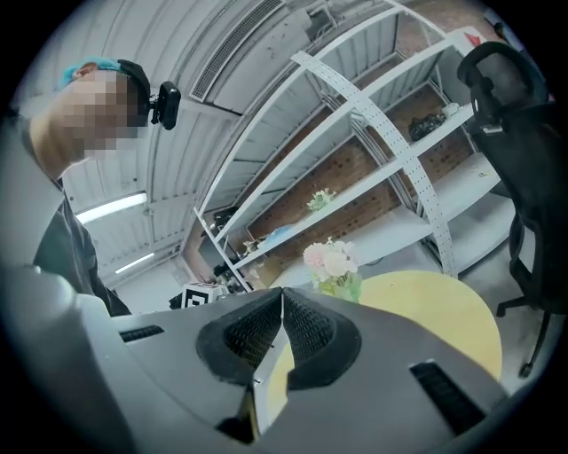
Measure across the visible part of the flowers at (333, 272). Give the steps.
True size ≈ 8.9 cm
Edges: (312, 278), (358, 266)
Size in pixels = √((358 - 312)² + (278 - 266)²) = 48 px
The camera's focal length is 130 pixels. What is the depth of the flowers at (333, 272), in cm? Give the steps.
Depth = focal length · true size / size in pixels = 130 · 8.9 / 48 = 24.1 cm
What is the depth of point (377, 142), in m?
0.980
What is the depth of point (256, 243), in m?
1.535
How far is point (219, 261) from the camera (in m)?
2.184
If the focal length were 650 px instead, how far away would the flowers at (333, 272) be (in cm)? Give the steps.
Depth = focal length · true size / size in pixels = 650 · 8.9 / 48 = 120.5 cm
